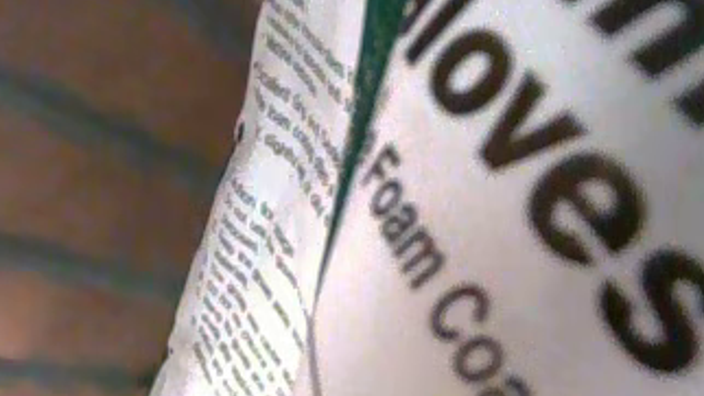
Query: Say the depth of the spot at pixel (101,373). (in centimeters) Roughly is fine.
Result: Maybe 21 centimeters.
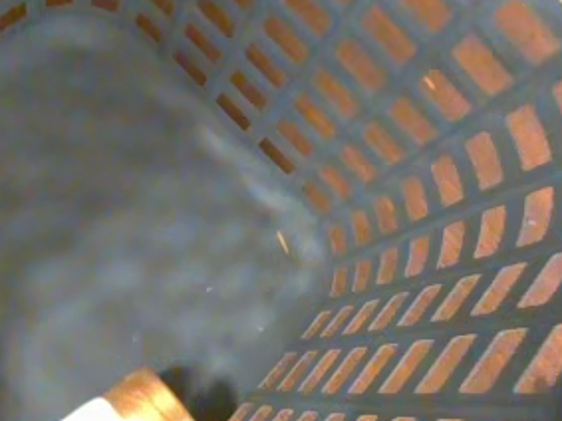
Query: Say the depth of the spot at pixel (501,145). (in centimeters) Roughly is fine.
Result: Maybe 26 centimeters.
